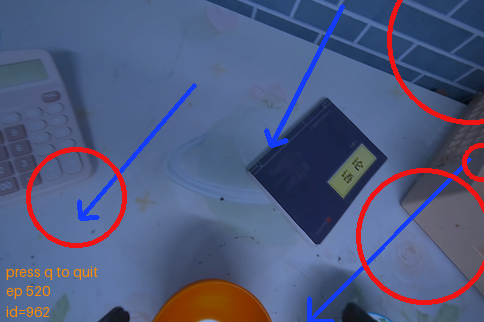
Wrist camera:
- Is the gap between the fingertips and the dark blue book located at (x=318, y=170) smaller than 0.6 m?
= Yes.
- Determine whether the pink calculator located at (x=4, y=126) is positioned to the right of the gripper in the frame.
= No.
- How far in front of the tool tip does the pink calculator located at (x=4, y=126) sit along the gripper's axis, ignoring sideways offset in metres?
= 0.173
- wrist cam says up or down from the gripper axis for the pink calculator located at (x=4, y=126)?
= up
